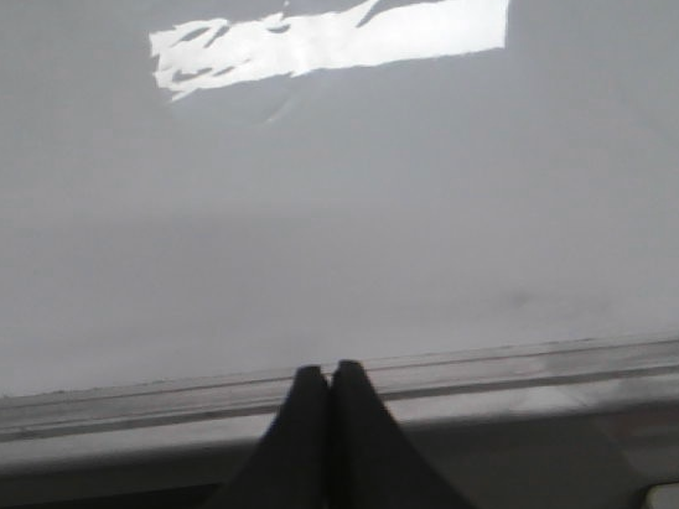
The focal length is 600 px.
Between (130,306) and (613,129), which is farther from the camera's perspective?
(613,129)

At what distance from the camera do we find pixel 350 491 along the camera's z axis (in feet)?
0.26

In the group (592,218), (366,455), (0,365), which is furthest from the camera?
(592,218)

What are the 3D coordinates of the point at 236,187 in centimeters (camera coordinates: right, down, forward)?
(-3.1, -2.0, 18.1)

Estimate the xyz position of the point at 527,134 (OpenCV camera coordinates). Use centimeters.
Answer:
(6.0, -3.8, 19.3)

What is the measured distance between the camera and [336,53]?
191 millimetres

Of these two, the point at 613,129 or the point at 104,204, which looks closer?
the point at 104,204

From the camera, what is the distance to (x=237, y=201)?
0.18m

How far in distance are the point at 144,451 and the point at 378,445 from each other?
0.11m

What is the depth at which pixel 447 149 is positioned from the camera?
0.623ft

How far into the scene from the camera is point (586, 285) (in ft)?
0.64

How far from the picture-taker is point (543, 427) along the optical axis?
182 millimetres

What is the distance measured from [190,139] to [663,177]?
149mm

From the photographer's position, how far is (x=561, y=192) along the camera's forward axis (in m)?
0.19

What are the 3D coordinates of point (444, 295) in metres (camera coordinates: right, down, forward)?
(0.033, 0.013, 0.191)

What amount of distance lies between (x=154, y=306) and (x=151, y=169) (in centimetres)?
4.1

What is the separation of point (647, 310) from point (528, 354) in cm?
4.1

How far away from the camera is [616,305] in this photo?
19.3 cm

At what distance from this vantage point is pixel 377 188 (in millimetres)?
186

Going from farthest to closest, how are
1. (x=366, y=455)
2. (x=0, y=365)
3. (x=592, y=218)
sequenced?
(x=592, y=218) → (x=0, y=365) → (x=366, y=455)

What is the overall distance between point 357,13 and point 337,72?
0.02 meters

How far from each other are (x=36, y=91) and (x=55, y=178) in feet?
0.09

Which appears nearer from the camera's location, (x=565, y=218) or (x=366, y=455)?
(x=366, y=455)
